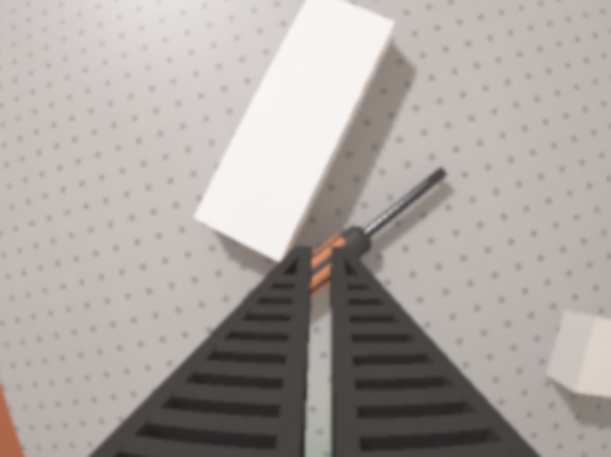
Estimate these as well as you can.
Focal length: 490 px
Prompt: Pixel column 537, row 218 nearer to the lens than the cube @ column 598, row 354? Reply YES or NO.
Response: NO.

Prompt: Find the depth of the screwdriver @ column 363, row 236. [millimeters]
Response: Close to 215 mm.

Prompt: Based on this photo, what's the distance between the cube @ column 598, row 354 and the screwdriver @ column 363, row 236, in millimeters?
Response: approx 119 mm

Prompt: How far apart, point to point, are the block @ column 295, row 124 and pixel column 16, row 1, in millimeters?
Response: Somewhere around 211 mm.

Prompt: What is the distance between the camera and the block @ column 295, row 124, in millimeters?
Response: Estimated at 211 mm.

Prompt: Pixel column 379, row 179 — depth, in millimeters?
Response: 228 mm.

